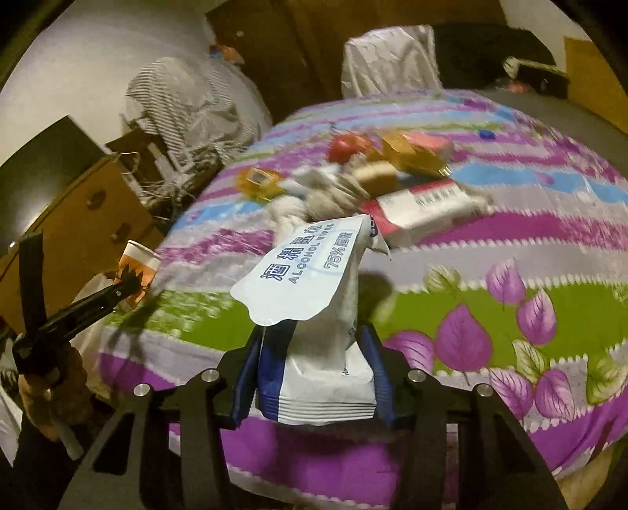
So how far away from us is the point at (201, 169) in this picture?
[1] 226.9 centimetres
[2] 122.8 centimetres
2
The point at (152, 317) — depth?
[1] 47.3 centimetres
[2] 23.2 centimetres
2
Depth comparison between the point at (488, 278) and the point at (212, 108): which is farther?
[1] the point at (212, 108)
[2] the point at (488, 278)
1
Estimate the camera's range to the point at (416, 336).
[1] 8.5 centimetres
[2] 5.2 centimetres
[3] 13.7 centimetres
3
How distant is the point at (212, 108) from the point at (501, 159)?
[1] 156.9 centimetres
[2] 275.3 centimetres
[3] 483.1 centimetres
[4] 89.4 centimetres
1
Say the depth of the point at (518, 255).
[1] 9.3 centimetres
[2] 14.6 centimetres
2
Distance, the point at (152, 317) to the point at (416, 336)?
[1] 85.7 centimetres
[2] 47.9 centimetres
[3] 26.8 centimetres
[4] 15.0 centimetres
3
